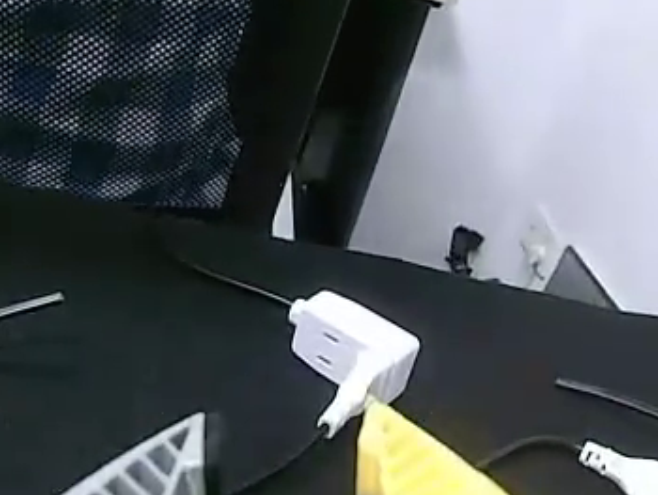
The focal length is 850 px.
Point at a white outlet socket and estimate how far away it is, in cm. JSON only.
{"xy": [354, 351], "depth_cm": 33.3}
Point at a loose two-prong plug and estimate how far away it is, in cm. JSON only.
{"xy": [649, 484], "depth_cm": 32.5}
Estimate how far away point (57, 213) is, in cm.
40.4
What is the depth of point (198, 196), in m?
0.54
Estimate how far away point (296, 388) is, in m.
0.34
